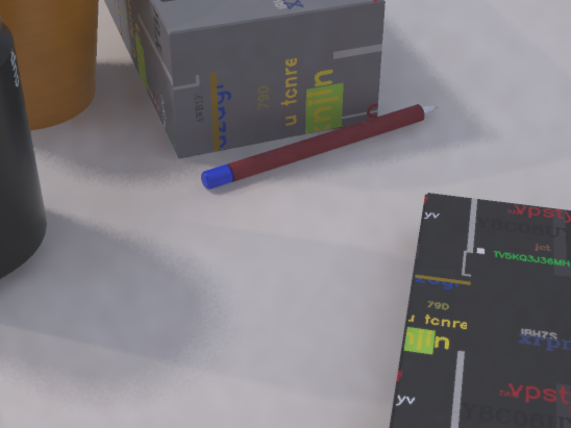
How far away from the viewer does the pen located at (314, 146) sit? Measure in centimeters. about 44.6 cm
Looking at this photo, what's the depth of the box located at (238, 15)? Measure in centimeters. about 42.2 cm
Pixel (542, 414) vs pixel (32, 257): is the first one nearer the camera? yep
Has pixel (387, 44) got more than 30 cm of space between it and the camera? yep
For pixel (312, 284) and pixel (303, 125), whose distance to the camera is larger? pixel (303, 125)
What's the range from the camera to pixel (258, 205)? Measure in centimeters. about 42.3 cm
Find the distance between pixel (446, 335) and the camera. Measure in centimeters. about 33.7 cm
